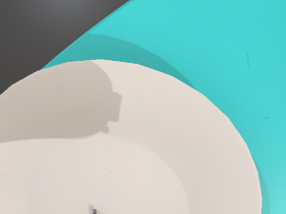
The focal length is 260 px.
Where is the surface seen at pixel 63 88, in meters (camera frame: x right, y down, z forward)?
(-0.044, -0.011, 0.137)

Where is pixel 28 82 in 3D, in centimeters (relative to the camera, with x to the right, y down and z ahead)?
(-6.3, -1.5, 13.3)

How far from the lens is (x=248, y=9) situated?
0.143 meters

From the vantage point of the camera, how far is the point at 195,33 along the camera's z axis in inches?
5.78

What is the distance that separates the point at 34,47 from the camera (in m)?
1.075

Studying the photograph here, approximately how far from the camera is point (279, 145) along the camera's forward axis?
0.503ft

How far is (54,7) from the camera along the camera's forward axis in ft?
3.429

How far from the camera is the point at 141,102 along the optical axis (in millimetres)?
139

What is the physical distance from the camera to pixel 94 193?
161mm

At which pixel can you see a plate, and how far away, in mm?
[120, 171], 157 mm

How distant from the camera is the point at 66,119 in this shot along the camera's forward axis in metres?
0.149
